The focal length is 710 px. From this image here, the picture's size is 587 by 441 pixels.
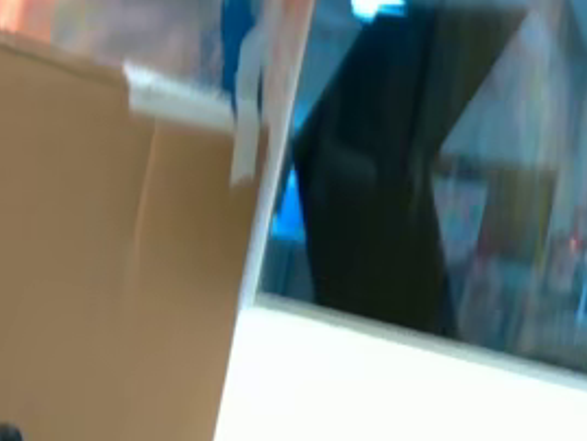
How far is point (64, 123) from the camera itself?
0.66 m

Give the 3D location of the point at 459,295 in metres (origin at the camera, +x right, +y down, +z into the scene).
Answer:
(0.206, 0.093, 0.860)

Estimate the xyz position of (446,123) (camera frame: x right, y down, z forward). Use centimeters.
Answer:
(19.3, -12.2, 87.5)

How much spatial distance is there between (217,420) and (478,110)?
53.2 cm

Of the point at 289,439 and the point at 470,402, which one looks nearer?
the point at 470,402

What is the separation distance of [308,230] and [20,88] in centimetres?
44.4

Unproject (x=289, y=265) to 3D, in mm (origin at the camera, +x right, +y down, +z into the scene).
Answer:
(-3, 61, 975)

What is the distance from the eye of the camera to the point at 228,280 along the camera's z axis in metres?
0.92

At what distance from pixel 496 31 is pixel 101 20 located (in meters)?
0.46

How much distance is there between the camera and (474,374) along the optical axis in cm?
81.8

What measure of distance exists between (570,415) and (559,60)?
1.353 feet

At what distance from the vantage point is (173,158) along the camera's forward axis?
791 millimetres

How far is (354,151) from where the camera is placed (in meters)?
0.93

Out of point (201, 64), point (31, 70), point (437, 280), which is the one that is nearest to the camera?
point (31, 70)

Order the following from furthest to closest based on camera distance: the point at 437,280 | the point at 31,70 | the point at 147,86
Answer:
the point at 437,280 > the point at 147,86 > the point at 31,70

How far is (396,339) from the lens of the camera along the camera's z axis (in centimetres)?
87.3

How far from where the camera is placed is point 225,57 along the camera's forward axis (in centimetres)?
82.8

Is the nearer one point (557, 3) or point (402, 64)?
point (557, 3)

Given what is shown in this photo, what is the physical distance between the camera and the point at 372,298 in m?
0.92

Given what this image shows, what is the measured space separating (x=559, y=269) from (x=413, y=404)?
239 mm

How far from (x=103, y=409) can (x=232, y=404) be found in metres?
0.23

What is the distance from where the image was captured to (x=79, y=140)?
679 mm

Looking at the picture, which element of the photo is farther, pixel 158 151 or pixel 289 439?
pixel 289 439
